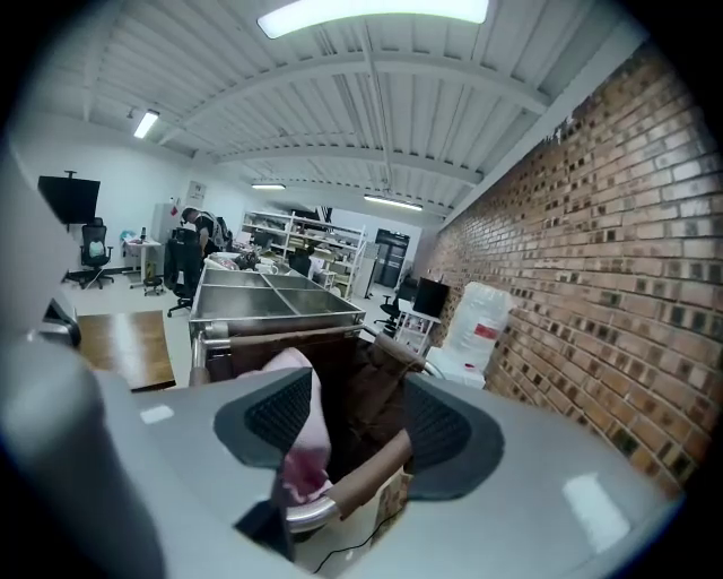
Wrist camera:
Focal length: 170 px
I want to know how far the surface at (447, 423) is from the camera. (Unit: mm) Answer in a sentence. Its depth is about 55 mm.
